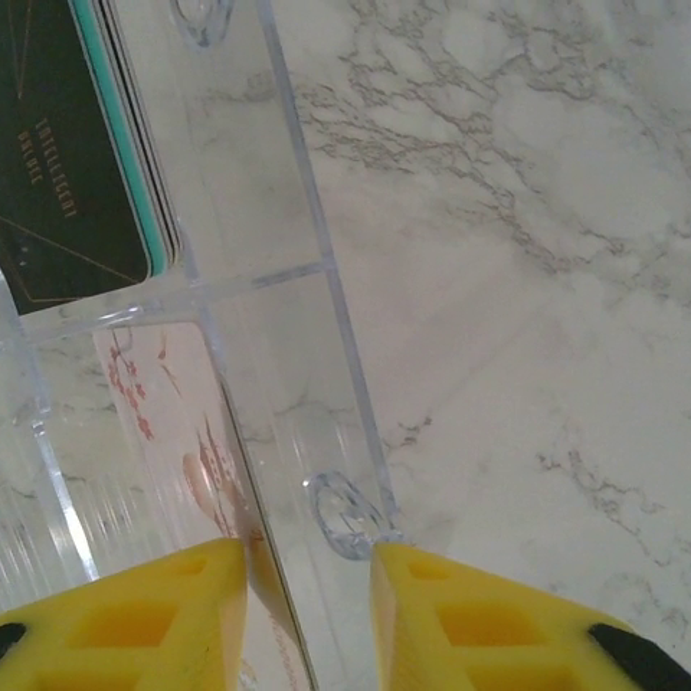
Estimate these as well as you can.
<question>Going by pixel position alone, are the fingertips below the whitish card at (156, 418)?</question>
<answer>Yes.</answer>
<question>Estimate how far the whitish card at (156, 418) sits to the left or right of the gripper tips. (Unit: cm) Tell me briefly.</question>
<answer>That's 4.8 cm left.</answer>
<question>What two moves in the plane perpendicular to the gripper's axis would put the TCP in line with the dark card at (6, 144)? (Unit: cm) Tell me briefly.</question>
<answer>The gripper should go 4.9 cm left and 6.4 cm up.</answer>
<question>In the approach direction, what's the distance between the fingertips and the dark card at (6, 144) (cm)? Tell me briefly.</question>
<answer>2.6 cm ahead.</answer>
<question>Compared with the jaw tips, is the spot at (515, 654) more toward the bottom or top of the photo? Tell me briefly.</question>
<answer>The spot at (515, 654) is nearer the bottom of the photo than the jaw tips.</answer>
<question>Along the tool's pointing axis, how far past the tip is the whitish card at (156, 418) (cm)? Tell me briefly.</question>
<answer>Estimated 8.0 cm.</answer>
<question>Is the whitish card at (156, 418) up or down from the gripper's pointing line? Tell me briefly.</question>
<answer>Move down.</answer>
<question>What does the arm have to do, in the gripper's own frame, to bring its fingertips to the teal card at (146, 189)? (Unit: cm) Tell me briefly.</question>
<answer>You'd move 2.3 cm left, 5.9 cm up and 0.9 cm forward.</answer>
